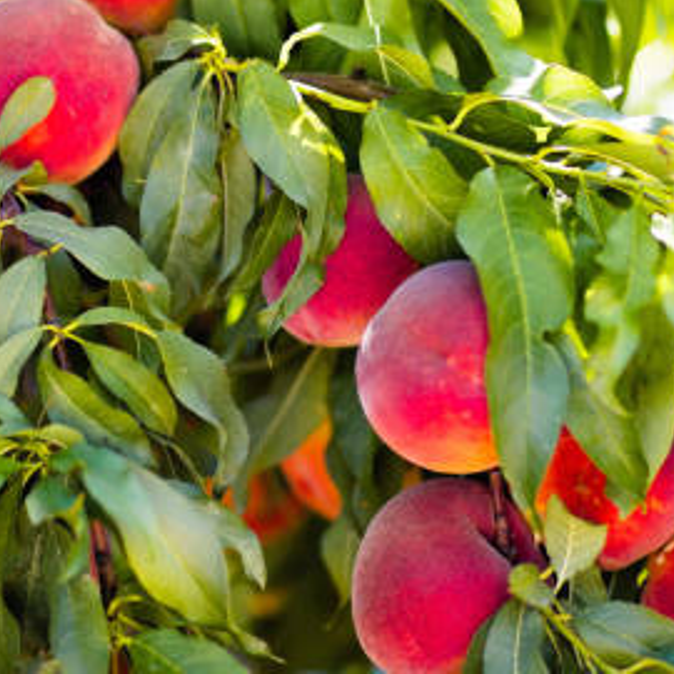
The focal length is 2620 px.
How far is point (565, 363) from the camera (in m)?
0.838
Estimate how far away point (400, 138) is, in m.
0.887
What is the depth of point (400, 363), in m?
0.880
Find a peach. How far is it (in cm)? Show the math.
Pixel: (430, 370)
Edge pixels: (428, 268), (435, 470)
Size in the image = √((435 − 428)² + (470 − 268)²) = 202 px
Real size ≈ 6.8 cm
Distance from the camera = focal length × real size ÷ size in the image = 2620 × 6.8 ÷ 202 = 88.2 cm
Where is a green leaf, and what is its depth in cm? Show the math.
Pixel: (520, 313)
Edge pixels: (507, 168), (535, 485)
Size in the image = √((535 − 507)² + (485 − 168)²) = 318 px
Real size ≈ 10.2 cm
Distance from the camera = focal length × real size ÷ size in the image = 2620 × 10.2 ÷ 318 = 84.0 cm
